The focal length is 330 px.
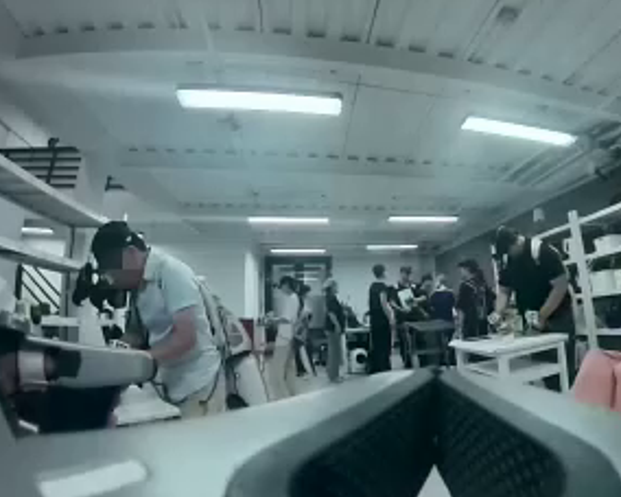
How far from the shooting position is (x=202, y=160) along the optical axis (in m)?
3.89

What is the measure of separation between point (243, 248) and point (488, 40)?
4.62 m

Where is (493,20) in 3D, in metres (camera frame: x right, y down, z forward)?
(1.066, -1.493, 1.589)

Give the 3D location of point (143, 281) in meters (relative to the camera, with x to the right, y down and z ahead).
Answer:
(-0.732, 0.147, 1.505)

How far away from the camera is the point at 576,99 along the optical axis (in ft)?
6.45

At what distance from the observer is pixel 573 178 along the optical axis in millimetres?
3157

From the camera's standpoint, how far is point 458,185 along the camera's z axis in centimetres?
393.9

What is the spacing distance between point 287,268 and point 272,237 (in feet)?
1.73

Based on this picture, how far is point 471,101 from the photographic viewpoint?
2.46 meters

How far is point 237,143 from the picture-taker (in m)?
3.63

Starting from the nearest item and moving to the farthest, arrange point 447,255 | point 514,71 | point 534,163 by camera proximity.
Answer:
1. point 514,71
2. point 534,163
3. point 447,255

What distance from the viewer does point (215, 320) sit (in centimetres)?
172.0

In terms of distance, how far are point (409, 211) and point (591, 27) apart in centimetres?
356.6

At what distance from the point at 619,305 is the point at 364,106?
3.25 metres

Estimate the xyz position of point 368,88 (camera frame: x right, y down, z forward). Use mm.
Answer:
(408, -1308, 2512)

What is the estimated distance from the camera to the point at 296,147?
144.84 inches

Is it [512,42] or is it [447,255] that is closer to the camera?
[512,42]

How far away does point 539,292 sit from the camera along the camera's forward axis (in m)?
1.96

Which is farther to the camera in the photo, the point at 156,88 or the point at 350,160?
the point at 350,160

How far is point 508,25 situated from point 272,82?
1743 millimetres

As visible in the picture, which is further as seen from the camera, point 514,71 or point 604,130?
point 604,130

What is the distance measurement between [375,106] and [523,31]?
143.0 centimetres

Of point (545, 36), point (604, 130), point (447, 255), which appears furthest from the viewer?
point (447, 255)
